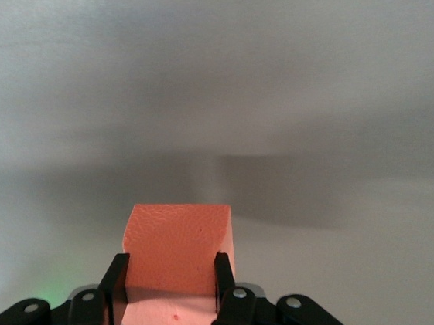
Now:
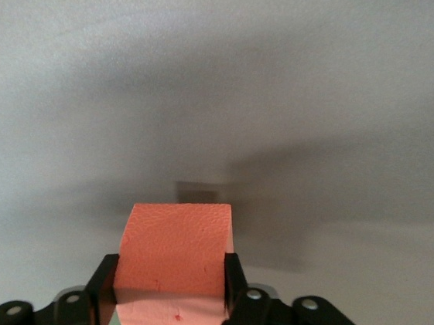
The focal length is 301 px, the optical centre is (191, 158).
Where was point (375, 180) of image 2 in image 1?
[211, 171]
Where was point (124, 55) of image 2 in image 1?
[43, 69]
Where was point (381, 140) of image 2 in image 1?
[211, 146]
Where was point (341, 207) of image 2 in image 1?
[194, 187]
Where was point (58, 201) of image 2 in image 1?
[0, 167]
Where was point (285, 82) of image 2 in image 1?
[150, 102]
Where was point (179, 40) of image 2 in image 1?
[80, 65]
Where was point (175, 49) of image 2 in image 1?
[78, 70]
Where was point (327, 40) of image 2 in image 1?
[173, 80]
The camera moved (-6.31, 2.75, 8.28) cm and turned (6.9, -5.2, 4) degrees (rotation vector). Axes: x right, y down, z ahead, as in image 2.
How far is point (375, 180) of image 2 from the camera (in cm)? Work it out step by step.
Match in image 1: (211, 171)
Lens distortion: small
Corrected for the turn = (211, 171) rotated by (-6.9, 5.2, -4) degrees = (241, 206)
Shift in x = 241 - 375 = -134 px
Pixels from centre = 241 - 191 = 50 px
Depth = (focal length * move right - pixels from centre * move ahead) / shift = (301 * (-6.31) - 50 * 8.28) / (-134) = (-1899.31 - 414) / (-134) = -2313.31 / (-134) = 17.3 cm
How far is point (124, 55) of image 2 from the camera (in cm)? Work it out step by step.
Match in image 1: (43, 69)
Lens distortion: small
Corrected for the turn = (43, 69) rotated by (-6.9, 5.2, -4) degrees = (75, 119)
Shift in y = 119 - 55 = 64 px
Pixels from centre = 119 - 158 = -39 px
Depth = (focal length * move down - pixels from centre * move ahead) / shift = (301 * 2.75 - (-39) * 8.28) / 64 = (827.75 - (-322.92)) / 64 = 1150.67 / 64 = 18.0 cm
